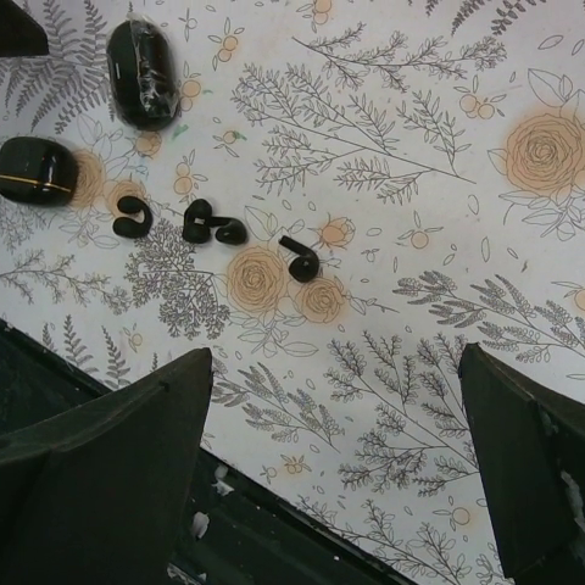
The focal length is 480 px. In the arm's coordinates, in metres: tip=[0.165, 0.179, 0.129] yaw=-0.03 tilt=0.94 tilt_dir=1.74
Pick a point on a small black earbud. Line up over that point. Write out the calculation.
Small black earbud: at (306, 265)
Going straight down, the gripper lands at: (396, 342)
Offset right in the picture ≈ -0.048 m
Offset up in the picture ≈ 0.043 m
Picture right, in the arm's axes = (cos(yaw), sin(yaw)) = (cos(-0.03), sin(-0.03)) = (1.000, -0.030)
Picture up, in the arm's axes = (-sin(yaw), cos(yaw)) = (0.030, 1.000)
Move = offset right × picture right + offset up × picture up = -0.048 × (1.000, -0.030) + 0.043 × (0.030, 1.000) = (-0.047, 0.044) m
Target = tip + move = (0.165, 0.179) + (-0.047, 0.044) = (0.118, 0.223) m
Length of the move = √((-0.047)² + 0.044²) = 0.064 m
Lined up before moving (within 0.02 m)? 0.064 ≥ 0.02, so no
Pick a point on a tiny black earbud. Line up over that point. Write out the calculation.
Tiny black earbud: at (198, 216)
Going straight down, the gripper lands at: (396, 342)
Offset right in the picture ≈ -0.118 m
Offset up in the picture ≈ 0.074 m
Picture right, in the arm's axes = (cos(yaw), sin(yaw)) = (cos(-0.03), sin(-0.03)) = (1.000, -0.030)
Picture up, in the arm's axes = (-sin(yaw), cos(yaw)) = (0.030, 1.000)
Move = offset right × picture right + offset up × picture up = -0.118 × (1.000, -0.030) + 0.074 × (0.030, 1.000) = (-0.116, 0.078) m
Target = tip + move = (0.165, 0.179) + (-0.116, 0.078) = (0.049, 0.257) m
Length of the move = √((-0.116)² + 0.078²) = 0.140 m
Lined up before moving (within 0.02 m)? 0.140 ≥ 0.02, so no
